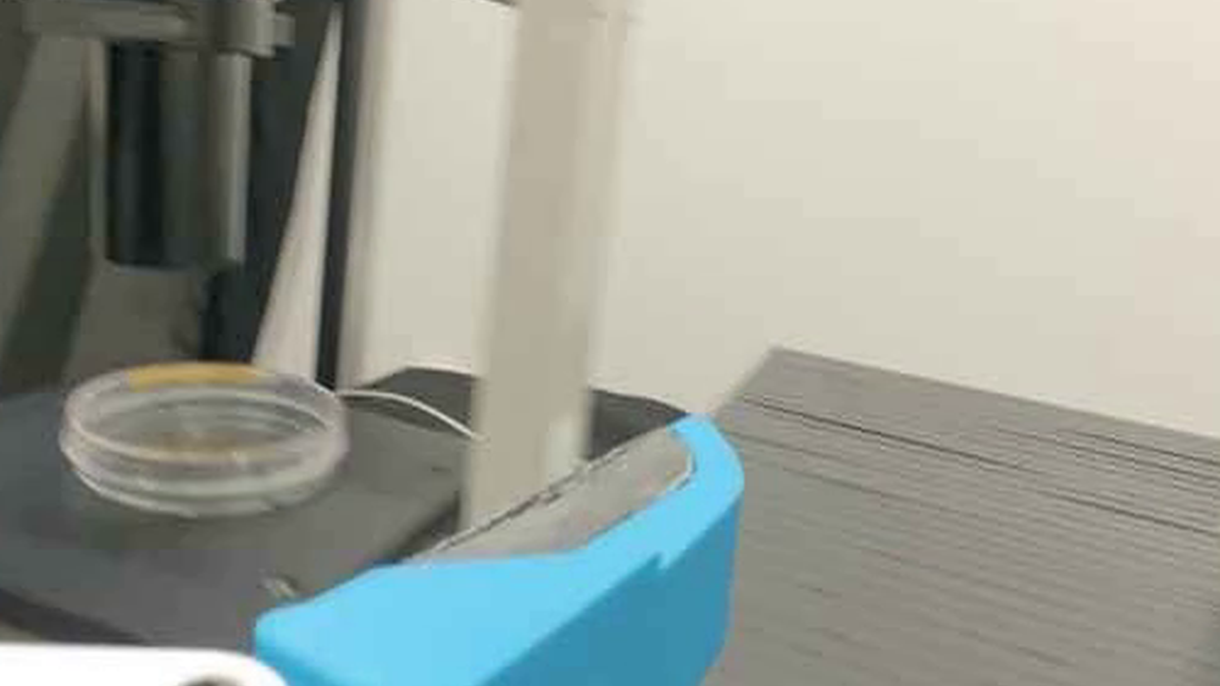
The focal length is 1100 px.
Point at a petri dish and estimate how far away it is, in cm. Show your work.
Location: (172, 438)
Opposite edges: (62, 440), (347, 440)
Size in the image = 347 - 62 = 285 px
Real size ≈ 8.7 cm
Distance = focal length × real size / size in the image = 1100 × 8.7 / 285 = 33.6 cm
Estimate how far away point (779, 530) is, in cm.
46.3
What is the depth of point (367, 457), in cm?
39.2
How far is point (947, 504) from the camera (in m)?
0.53
